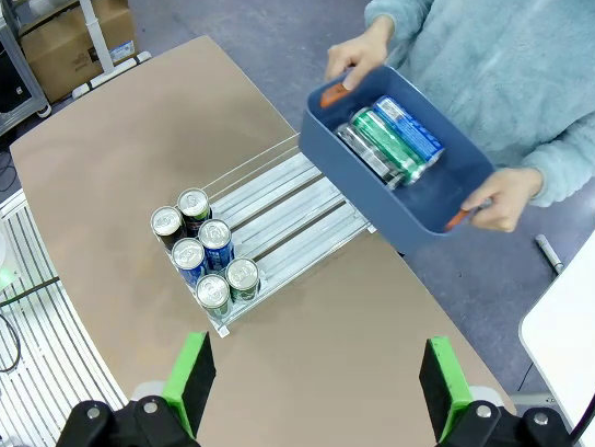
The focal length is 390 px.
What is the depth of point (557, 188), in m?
0.565
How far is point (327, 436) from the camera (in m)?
0.653
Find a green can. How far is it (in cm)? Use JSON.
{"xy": [369, 123], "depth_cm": 62.0}
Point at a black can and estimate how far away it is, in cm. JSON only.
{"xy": [166, 221], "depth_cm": 61.9}
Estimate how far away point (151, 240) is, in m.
0.732
